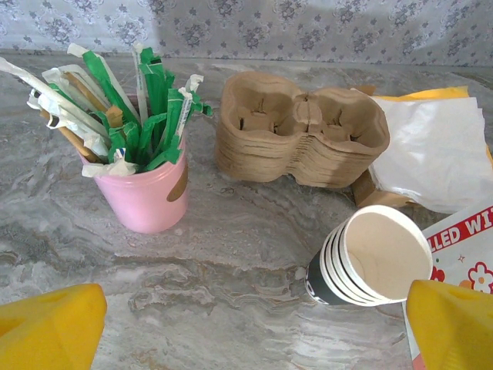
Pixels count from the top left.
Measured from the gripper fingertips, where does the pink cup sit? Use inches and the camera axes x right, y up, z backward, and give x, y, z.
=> (-4.4, 0.7, -9.3)
